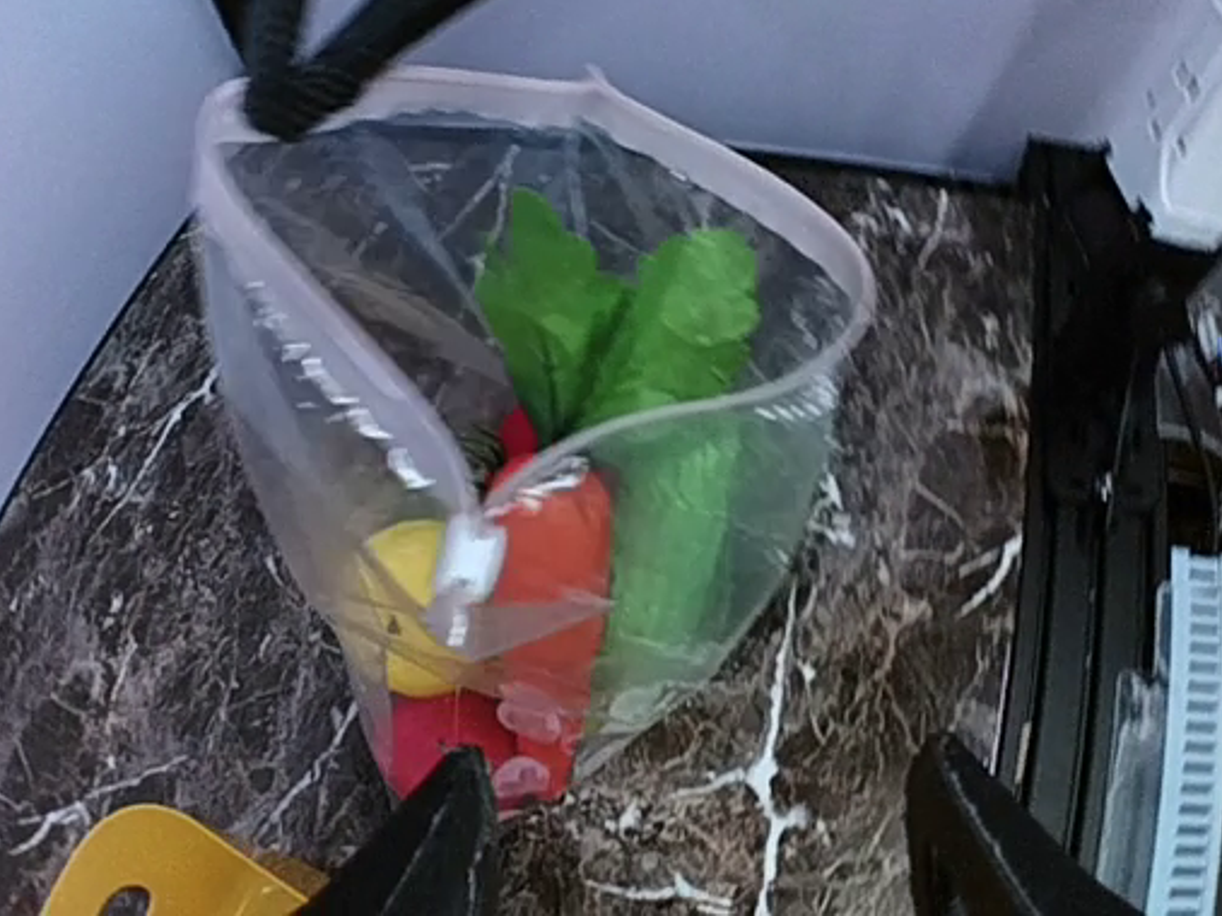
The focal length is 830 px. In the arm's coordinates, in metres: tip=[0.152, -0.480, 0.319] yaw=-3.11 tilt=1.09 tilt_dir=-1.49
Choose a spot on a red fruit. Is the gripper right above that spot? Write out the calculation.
Red fruit: pixel (442, 724)
Where the gripper would land: (773, 860)
Offset right in the image ≈ -0.126 m
Offset up in the image ≈ 0.049 m
Image right, in the arm's axes = (cos(yaw), sin(yaw)) = (cos(-3.11), sin(-3.11)) = (-1.000, -0.032)
Image up, in the arm's axes = (-sin(yaw), cos(yaw)) = (0.032, -1.000)
Move = offset right · image right + offset up · image up = -0.126 · (-1.000, -0.032) + 0.049 · (0.032, -1.000) = (0.128, -0.045) m
Target = tip + move = (0.152, -0.480) + (0.128, -0.045) = (0.280, -0.525) m
Distance to move = √(0.128² + (-0.045)²) = 0.136 m
Lined up (within 0.02 m)? 0.136 ≥ 0.02, so no
